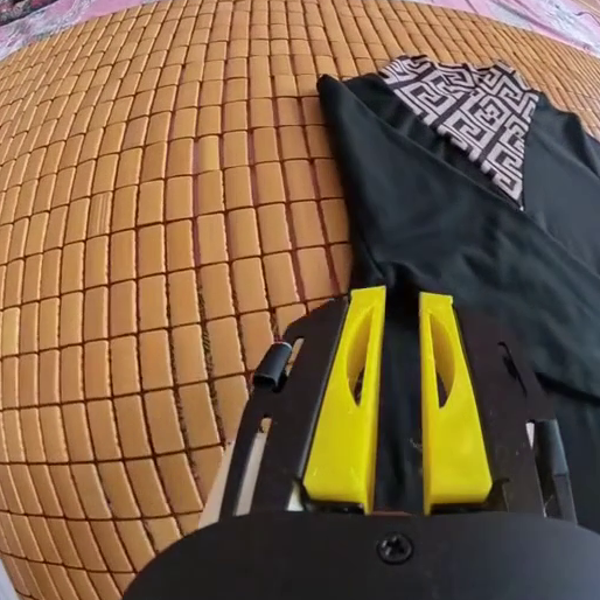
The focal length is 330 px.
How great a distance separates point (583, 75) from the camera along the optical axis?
0.346 metres

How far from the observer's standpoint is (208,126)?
0.256 metres

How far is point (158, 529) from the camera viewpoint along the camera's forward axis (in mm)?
171

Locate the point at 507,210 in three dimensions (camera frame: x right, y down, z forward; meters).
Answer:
(0.173, -0.079, 0.236)

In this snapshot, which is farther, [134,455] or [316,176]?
[316,176]

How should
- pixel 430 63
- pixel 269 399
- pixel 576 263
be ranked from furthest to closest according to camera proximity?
pixel 430 63 > pixel 576 263 > pixel 269 399

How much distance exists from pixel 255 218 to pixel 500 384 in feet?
0.645

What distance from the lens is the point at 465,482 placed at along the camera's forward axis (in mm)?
55

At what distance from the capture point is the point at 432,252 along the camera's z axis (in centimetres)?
22.4

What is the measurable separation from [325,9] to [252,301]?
396 mm

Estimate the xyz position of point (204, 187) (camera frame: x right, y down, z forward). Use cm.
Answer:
(-7.4, -8.1, 23.8)

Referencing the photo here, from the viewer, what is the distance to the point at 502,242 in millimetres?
228

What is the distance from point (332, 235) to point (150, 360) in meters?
0.146

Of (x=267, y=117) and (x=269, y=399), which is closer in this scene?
(x=269, y=399)

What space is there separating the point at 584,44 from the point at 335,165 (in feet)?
2.487

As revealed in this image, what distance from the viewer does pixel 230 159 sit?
246 mm

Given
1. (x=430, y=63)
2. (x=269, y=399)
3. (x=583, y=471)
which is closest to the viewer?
(x=269, y=399)

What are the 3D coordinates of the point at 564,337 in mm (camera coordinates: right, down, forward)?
(209, 33, 204)

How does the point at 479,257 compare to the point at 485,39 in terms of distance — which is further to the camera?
the point at 485,39

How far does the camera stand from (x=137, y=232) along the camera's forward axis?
0.758 ft

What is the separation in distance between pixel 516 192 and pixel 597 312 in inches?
5.40

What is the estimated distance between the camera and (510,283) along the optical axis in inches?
8.59

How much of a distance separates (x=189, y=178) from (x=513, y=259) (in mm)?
263
